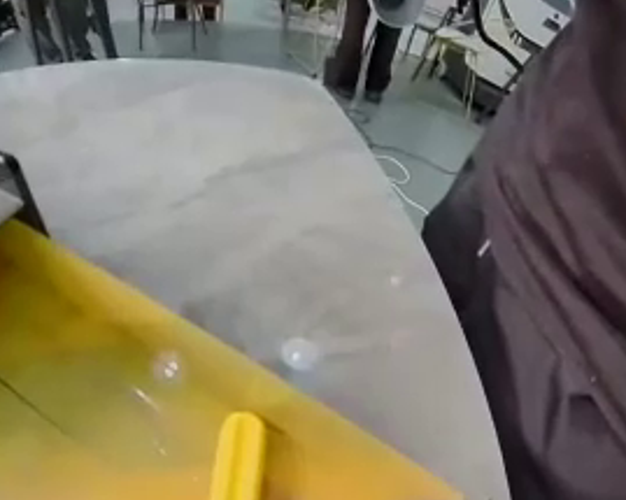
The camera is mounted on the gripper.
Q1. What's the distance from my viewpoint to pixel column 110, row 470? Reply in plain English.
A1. Depth: 105 mm.

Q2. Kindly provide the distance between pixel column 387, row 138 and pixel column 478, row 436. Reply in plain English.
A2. About 1946 mm apart.

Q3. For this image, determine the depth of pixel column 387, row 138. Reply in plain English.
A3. Roughly 1968 mm.

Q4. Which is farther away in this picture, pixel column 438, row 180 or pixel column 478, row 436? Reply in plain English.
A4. The more distant is pixel column 438, row 180.

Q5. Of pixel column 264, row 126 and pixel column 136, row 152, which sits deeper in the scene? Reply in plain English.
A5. Pixel column 264, row 126, it's more distant.

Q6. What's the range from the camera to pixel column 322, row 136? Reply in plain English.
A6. Approximately 315 mm.

